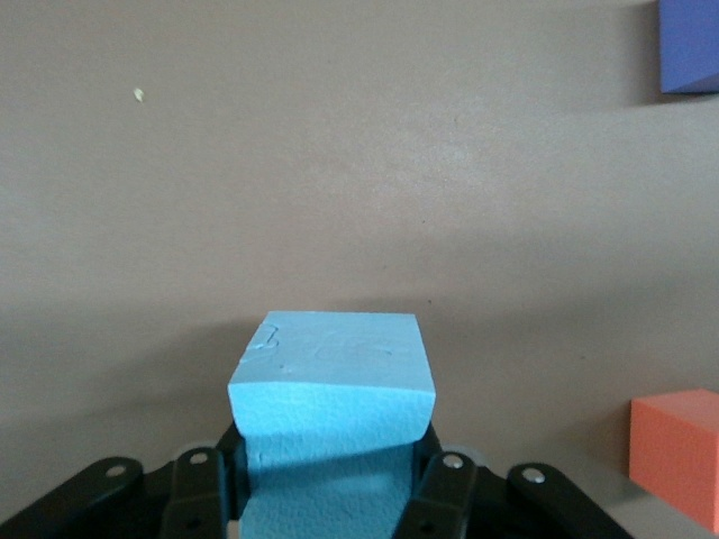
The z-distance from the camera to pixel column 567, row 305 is 0.286 m.
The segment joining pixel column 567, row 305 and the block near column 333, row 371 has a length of 0.217 m.
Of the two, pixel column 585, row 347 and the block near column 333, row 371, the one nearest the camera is the block near column 333, row 371.
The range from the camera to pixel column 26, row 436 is 0.212 m.
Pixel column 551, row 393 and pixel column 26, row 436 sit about 0.300 m from each other.
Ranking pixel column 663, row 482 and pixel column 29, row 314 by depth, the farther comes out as pixel column 663, row 482.
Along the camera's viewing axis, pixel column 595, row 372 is 0.295 m out.
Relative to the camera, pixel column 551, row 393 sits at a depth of 0.288 m.
